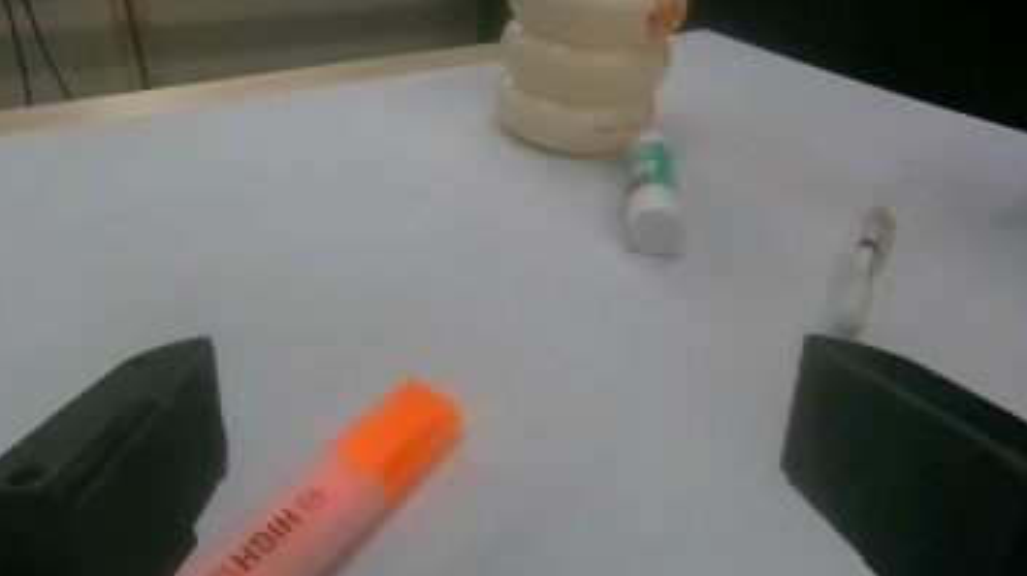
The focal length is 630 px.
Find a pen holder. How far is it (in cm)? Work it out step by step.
Location: (586, 48)
Edges: (504, 64), (667, 64)
Size in the image = 667 - 504 = 163 px
Real size ≈ 9.4 cm
Distance from the camera = focal length * real size / size in the image = 630 * 9.4 / 163 = 36.3 cm
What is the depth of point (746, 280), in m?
0.298
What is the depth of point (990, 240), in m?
0.350
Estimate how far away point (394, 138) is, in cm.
38.6
